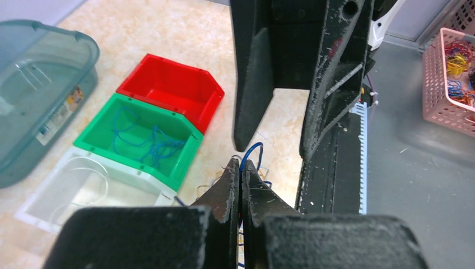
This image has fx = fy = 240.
Operator: Measuring x from the photo's centre, increasing to the left, is the labelled teal container at (48, 54)'s horizontal error negative or positive?
Robot: positive
Operator: Would a gripper starting at the left edge of the image have more or less risk of hitting the green plastic bin at (127, 115) than one at the right edge?
Robot: more
